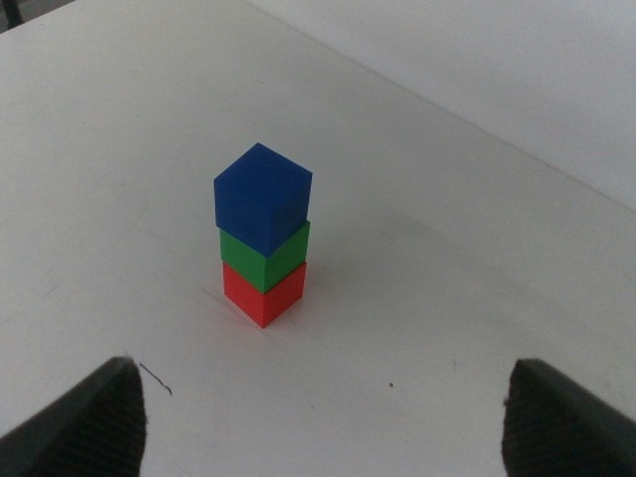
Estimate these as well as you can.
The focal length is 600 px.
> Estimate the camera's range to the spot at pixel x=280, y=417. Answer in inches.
18.3 in
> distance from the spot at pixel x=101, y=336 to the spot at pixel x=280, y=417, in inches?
6.3 in
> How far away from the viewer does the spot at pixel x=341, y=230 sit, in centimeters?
58.4 cm
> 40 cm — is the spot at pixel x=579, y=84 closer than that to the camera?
no
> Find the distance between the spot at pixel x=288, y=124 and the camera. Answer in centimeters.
66.1 cm
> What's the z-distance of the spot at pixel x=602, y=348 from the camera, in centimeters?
54.5 cm
